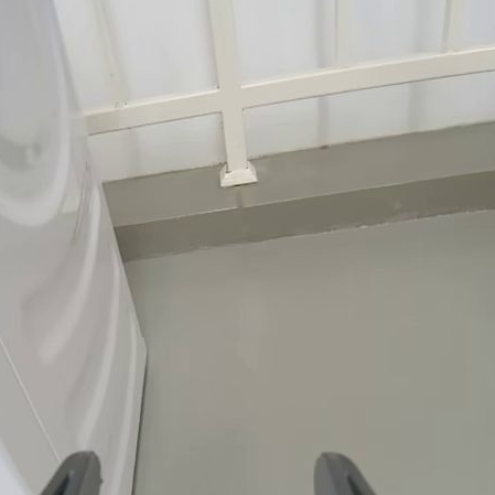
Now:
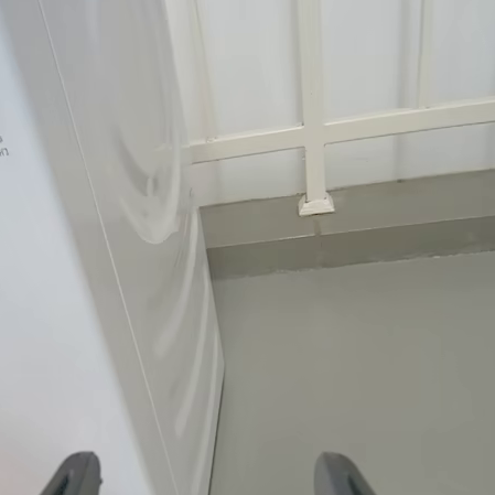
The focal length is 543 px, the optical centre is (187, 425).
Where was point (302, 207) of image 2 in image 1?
[223, 178]
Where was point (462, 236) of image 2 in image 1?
[388, 204]
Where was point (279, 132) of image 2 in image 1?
[193, 97]
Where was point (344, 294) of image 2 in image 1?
[271, 271]
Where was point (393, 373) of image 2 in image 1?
[323, 354]
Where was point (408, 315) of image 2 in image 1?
[337, 291]
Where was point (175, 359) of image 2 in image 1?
[74, 361]
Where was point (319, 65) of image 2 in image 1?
[231, 22]
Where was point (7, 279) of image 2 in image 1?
out of view
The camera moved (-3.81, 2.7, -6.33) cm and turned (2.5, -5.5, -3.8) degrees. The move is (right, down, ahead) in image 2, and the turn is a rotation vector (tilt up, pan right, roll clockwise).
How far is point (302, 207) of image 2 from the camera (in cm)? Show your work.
Match in image 1: (223, 178)
Lens distortion: small
With the camera's turn undone = (223, 178) rotated by (-2.5, 5.5, 3.8) degrees = (290, 208)
Shift in x = 290 − 302 = -12 px
Pixels from centre = 290 − 187 = 103 px
Depth = (focal length × move right − pixels from centre × move ahead) ÷ shift = (543 × (-3.81) − 103 × (-6.33)) ÷ (-12) = (-2068.83 − (-651.99)) ÷ (-12) = -1416.84 ÷ (-12) = 118.1 cm
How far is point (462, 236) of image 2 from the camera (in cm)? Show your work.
Match in image 1: (388, 204)
Lens distortion: small
With the camera's turn undone = (388, 204) rotated by (-2.5, 5.5, 3.8) degrees = (460, 238)
Shift in x = 460 − 462 = -2 px, too small to triangulate
Depth by eye ≈ 105.7 cm
